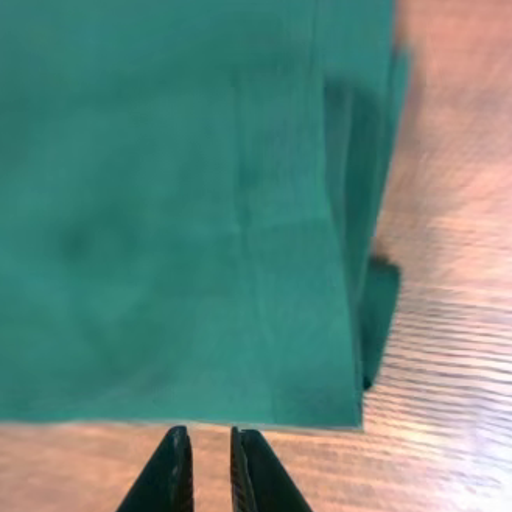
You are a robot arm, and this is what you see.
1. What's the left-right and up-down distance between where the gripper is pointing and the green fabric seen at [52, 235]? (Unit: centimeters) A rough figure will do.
6 centimetres to the left; 1 centimetre up.
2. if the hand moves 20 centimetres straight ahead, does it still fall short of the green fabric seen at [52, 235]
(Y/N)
N.
